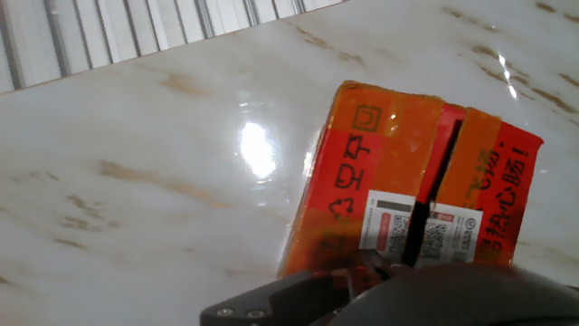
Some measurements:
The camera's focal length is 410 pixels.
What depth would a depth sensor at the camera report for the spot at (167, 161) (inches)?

Its depth is about 14.8 inches.

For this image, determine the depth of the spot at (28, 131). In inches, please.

Roughly 14.7 inches from the viewpoint.

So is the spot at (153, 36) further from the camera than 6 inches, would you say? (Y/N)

Y

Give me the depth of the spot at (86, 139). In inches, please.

14.8 inches.

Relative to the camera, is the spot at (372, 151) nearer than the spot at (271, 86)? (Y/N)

Y

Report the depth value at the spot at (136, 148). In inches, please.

14.8 inches from the camera.

